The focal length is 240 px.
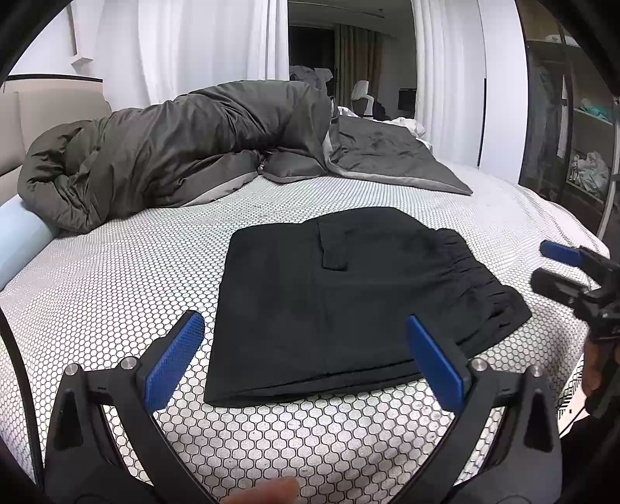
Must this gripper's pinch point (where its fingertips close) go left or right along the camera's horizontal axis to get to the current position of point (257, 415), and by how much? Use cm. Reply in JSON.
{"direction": "left", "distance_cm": 3.0}

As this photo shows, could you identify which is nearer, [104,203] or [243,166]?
[104,203]

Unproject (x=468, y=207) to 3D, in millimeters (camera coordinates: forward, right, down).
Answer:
(485, 407, -103)

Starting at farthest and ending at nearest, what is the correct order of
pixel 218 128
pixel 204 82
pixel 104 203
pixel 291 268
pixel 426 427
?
pixel 204 82, pixel 218 128, pixel 104 203, pixel 291 268, pixel 426 427

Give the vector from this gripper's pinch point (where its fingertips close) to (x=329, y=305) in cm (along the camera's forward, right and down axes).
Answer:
(8.3, 2.4, 1.6)

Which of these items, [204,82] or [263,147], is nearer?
[263,147]

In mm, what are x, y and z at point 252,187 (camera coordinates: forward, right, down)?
(590, -130, -157)

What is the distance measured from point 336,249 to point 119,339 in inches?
10.37

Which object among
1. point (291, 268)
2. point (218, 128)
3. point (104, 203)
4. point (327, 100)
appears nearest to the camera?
point (291, 268)

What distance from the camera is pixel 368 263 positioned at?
26.7 cm

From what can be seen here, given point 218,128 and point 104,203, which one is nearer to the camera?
point 104,203

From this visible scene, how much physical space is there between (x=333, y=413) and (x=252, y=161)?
0.665 meters

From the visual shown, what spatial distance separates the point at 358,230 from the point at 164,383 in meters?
0.313

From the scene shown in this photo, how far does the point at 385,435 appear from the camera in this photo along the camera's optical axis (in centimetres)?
11.0

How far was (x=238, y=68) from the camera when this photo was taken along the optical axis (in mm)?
1410

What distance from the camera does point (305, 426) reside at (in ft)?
0.398

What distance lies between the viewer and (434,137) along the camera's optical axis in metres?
1.867

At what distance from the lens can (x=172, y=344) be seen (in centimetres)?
7.7

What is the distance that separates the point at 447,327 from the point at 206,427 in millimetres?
209

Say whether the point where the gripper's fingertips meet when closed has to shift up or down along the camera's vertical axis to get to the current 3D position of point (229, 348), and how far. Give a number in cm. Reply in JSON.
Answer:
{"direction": "down", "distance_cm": 4.1}

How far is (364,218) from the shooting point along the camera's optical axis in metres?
0.372

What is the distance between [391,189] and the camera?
0.582m

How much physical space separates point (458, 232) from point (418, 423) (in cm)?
36.5

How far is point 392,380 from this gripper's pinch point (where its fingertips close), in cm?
8.8

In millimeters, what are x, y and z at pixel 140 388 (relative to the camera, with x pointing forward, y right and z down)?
(52, -50, 43)

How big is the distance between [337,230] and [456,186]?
0.485 metres

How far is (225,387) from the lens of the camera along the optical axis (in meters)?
0.136
